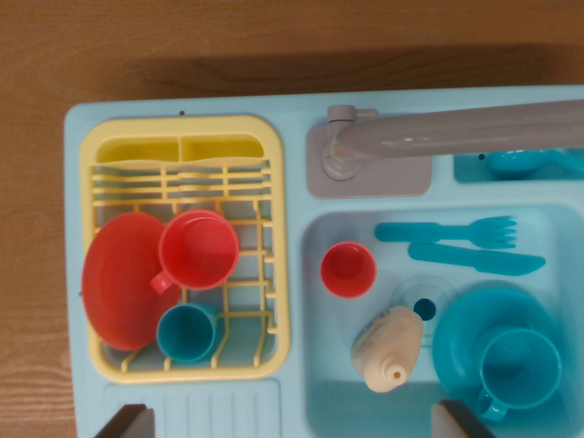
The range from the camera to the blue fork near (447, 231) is 0.444 meters.
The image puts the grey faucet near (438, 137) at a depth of 0.216 meters.
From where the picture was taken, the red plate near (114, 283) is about 0.392 meters away.
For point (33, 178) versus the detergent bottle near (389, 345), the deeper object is point (33, 178).
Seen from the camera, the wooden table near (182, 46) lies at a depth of 0.493 meters.
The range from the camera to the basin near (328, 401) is 0.438 meters.
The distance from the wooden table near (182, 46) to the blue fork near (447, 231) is 0.277 meters.
